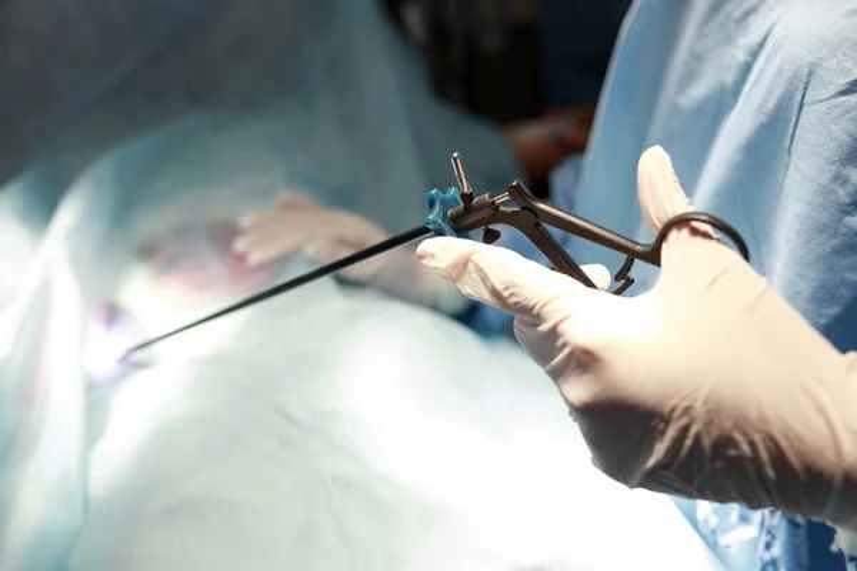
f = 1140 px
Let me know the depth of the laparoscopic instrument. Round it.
60 cm
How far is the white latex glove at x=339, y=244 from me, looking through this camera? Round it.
91 cm
